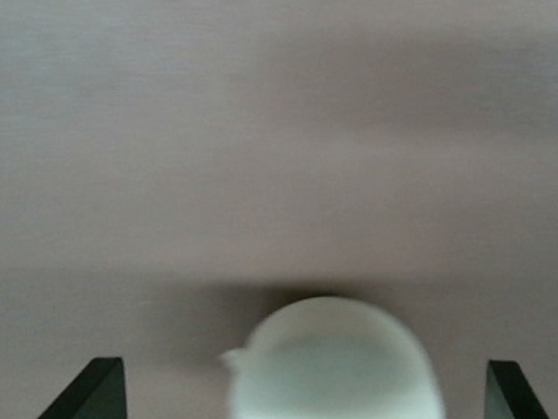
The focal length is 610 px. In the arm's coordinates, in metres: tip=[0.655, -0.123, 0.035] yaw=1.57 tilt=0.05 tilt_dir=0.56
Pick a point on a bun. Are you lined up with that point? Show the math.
Bun: pixel (340, 396)
Spot straight below the gripper: (305, 383)
Gap right in the picture ≈ 0.010 m
Gap up in the picture ≈ -0.004 m
Picture right, in the arm's axes = (cos(yaw), sin(yaw)) = (cos(1.57), sin(1.57)) = (0.001, 1.000)
Picture up, in the arm's axes = (-sin(yaw), cos(yaw)) = (-1.000, 0.001)
Move = gap right * picture right + gap up * picture up = 0.010 * (0.001, 1.000) + (-0.004) * (-1.000, 0.001) = (0.004, 0.010) m
Target = tip + move = (0.655, -0.123) + (0.004, 0.010) = (0.659, -0.113) m
Length of the move = sqrt(0.004^2 + 0.010^2) = 0.011 m
Lined up (within 0.02 m)? 0.011 < 0.02, so yes
